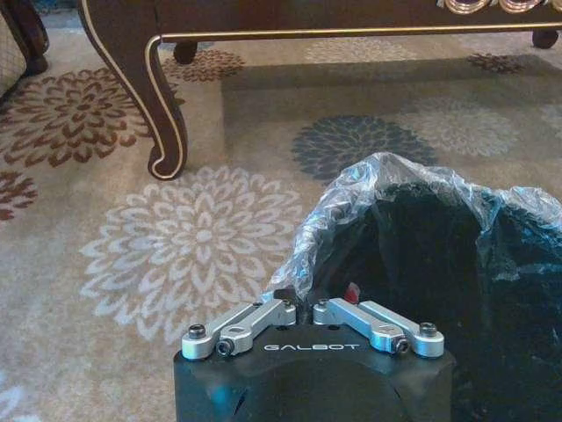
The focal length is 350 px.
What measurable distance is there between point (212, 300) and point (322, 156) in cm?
47.8

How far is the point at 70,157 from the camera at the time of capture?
2.849 ft

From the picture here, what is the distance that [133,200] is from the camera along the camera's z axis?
2.499 feet

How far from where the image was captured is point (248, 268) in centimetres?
64.1

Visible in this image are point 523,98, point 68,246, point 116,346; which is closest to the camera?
point 116,346

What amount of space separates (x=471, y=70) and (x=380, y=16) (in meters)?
0.886

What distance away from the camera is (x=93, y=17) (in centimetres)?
56.6

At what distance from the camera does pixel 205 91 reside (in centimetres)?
114.2

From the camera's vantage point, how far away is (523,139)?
38.35 inches

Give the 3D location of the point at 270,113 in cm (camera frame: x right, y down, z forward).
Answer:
(-3.9, -30.8, 104.8)

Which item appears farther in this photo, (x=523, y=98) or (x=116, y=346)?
(x=523, y=98)

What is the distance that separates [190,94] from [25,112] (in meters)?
0.485

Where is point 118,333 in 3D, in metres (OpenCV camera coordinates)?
(-0.260, 0.187, 0.545)

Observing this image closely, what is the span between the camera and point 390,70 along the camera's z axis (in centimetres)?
130.0

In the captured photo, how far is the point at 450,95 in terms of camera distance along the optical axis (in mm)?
1158

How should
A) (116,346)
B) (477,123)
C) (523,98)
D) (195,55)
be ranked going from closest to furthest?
(116,346) → (477,123) → (523,98) → (195,55)

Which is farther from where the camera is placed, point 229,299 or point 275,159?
point 275,159

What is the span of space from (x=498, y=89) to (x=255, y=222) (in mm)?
1049

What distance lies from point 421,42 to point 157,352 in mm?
1614

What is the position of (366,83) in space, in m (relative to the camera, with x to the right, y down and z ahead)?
(0.294, -0.466, 1.214)

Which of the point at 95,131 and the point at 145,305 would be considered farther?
the point at 95,131

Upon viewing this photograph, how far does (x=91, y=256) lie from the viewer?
2.135 feet

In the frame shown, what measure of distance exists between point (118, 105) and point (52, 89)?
0.273 meters
